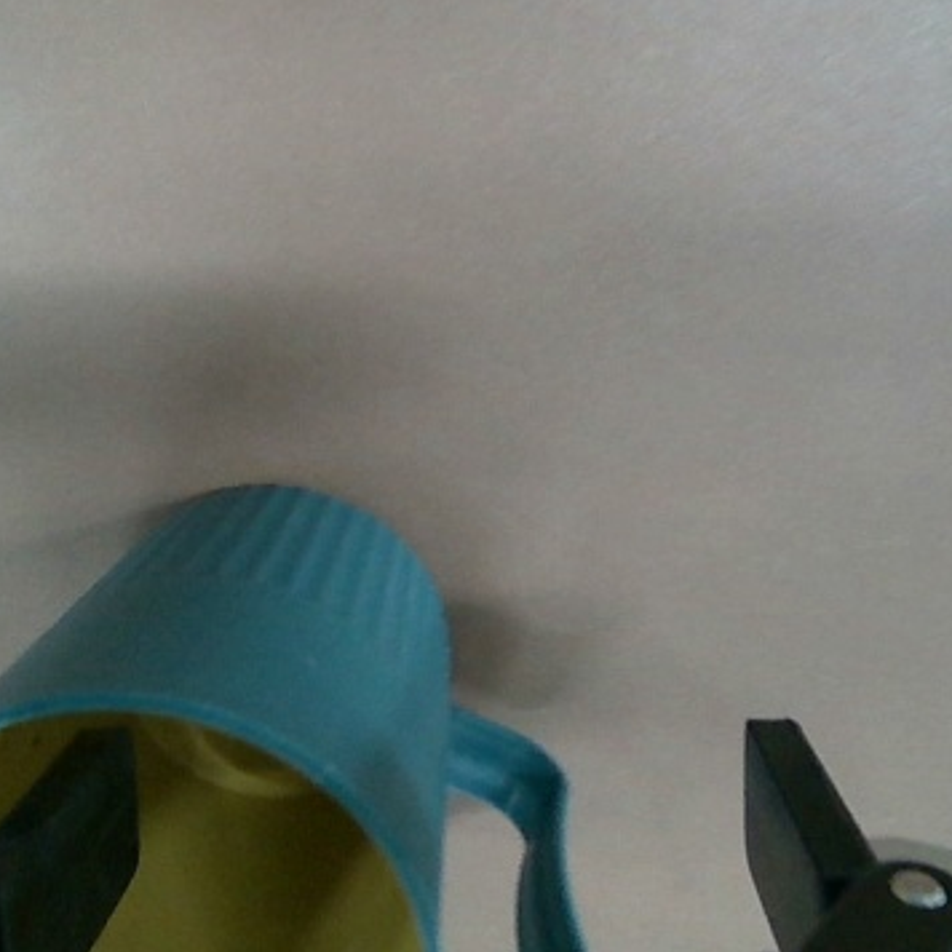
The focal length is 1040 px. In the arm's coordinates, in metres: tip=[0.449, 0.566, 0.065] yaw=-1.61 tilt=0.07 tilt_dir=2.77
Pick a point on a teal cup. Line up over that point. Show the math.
Teal cup: at (279, 653)
Where the gripper would land: (441, 739)
Error right in the picture ~ -0.025 m
Error up in the picture ~ 0.016 m
Picture right, in the arm's axes = (cos(yaw), sin(yaw)) = (cos(-1.61), sin(-1.61)) = (-0.039, -0.999)
Picture up, in the arm's axes = (-sin(yaw), cos(yaw)) = (0.999, -0.039)
Move = error right * picture right + error up * picture up = -0.025 * (-0.039, -0.999) + 0.016 * (0.999, -0.039) = (0.017, 0.024) m
Target = tip + move = (0.449, 0.566) + (0.017, 0.024) = (0.466, 0.590) m
Length of the move = sqrt(0.017**2 + 0.024**2) = 0.029 m
Already lined up (within 0.02 m)? 0.029 >= 0.02, so no
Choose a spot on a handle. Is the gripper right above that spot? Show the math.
Handle: at (541, 841)
Where the gripper would land: (441, 739)
Error right in the picture ~ 0.016 m
Error up in the picture ~ -0.043 m
Picture right, in the arm's axes = (cos(yaw), sin(yaw)) = (cos(-1.61), sin(-1.61)) = (-0.039, -0.999)
Picture up, in the arm's axes = (-sin(yaw), cos(yaw)) = (0.999, -0.039)
Move = error right * picture right + error up * picture up = 0.016 * (-0.039, -0.999) + (-0.043) * (0.999, -0.039) = (-0.044, -0.014) m
Target = tip + move = (0.449, 0.566) + (-0.044, -0.014) = (0.405, 0.552) m
Length of the move = sqrt((-0.044)**2 + (-0.014)**2) = 0.046 m
Lined up (within 0.02 m)? 0.046 >= 0.02, so no
